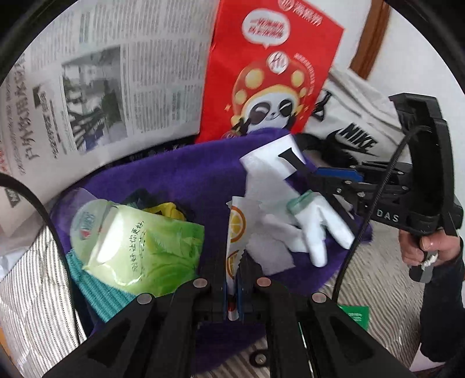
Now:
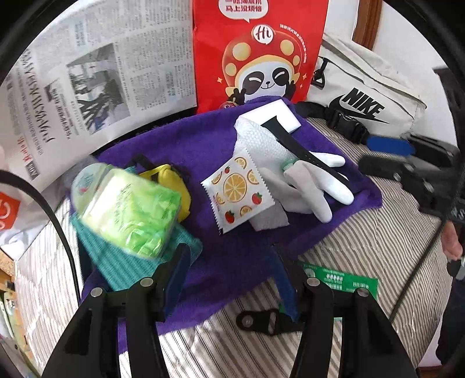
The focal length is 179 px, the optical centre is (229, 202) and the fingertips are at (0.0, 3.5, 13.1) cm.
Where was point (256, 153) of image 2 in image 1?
[263, 190]
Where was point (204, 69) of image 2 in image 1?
[214, 93]
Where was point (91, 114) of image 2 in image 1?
[83, 131]
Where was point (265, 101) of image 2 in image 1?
[270, 134]
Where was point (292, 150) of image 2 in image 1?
[297, 189]
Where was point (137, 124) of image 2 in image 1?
[134, 147]
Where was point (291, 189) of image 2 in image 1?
[296, 230]
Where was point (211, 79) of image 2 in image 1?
[219, 105]
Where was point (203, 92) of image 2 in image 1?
[208, 118]
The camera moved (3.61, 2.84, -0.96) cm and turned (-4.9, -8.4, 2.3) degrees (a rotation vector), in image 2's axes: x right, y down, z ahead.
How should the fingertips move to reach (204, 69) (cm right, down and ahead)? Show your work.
Match in image 1: (214, 93)
Lens distortion: too large to triangulate
Depth by eye: about 18.7 cm
Right of the camera: about -3.4 cm
Down from the camera: about -17.6 cm
From the fingertips = (right, down, depth) - fingertips = (-3.4, -17.6, 18.7) - (0.0, 3.5, 13.1) = (-3.4, -21.1, 5.6) cm
Between the fingers? no
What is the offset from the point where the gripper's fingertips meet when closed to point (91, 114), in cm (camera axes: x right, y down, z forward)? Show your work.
Match in image 1: (83, 131)
Lens distortion: too large to triangulate
Depth by eye: about 14.9 cm
Right of the camera: about -16.8 cm
Down from the camera: about -10.6 cm
From the fingertips = (right, down, depth) - fingertips = (-16.8, -10.6, 14.9) - (0.0, 3.5, 13.1) = (-16.8, -14.1, 1.8) cm
Between the fingers? no
